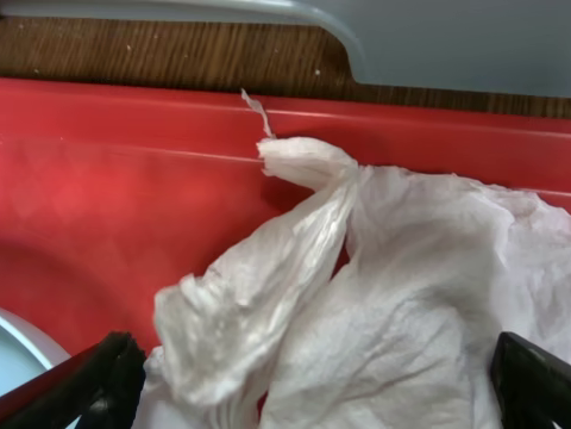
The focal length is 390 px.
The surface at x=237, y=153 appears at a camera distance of 12 cm.
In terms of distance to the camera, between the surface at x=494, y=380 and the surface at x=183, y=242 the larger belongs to the surface at x=183, y=242.
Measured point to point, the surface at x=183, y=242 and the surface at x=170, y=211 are 1 cm apart.
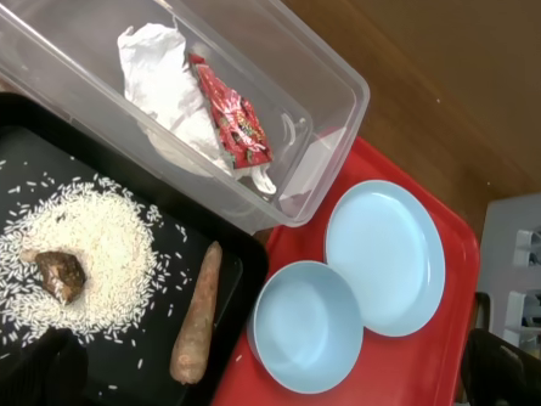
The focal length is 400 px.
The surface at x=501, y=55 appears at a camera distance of 55 cm.
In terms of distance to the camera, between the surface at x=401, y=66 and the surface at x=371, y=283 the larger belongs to the surface at x=401, y=66.
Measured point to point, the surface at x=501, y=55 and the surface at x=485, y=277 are 31 cm apart.
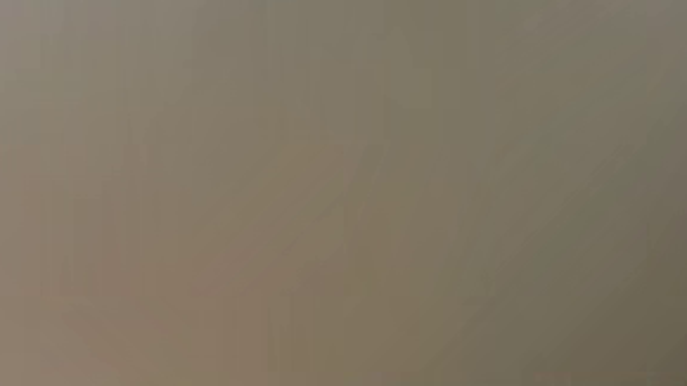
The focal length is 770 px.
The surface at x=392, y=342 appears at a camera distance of 67 cm.
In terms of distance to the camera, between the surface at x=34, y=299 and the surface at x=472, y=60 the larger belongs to the surface at x=34, y=299.
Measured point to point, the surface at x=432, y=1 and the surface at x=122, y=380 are 44 cm apart.
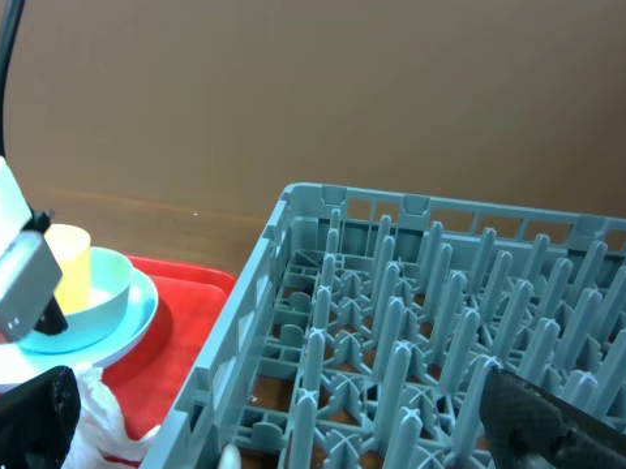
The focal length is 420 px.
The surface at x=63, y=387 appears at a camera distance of 8 cm.
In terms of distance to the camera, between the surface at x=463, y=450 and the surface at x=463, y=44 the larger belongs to the surface at x=463, y=44.
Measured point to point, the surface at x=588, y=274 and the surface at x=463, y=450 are 28 cm apart.
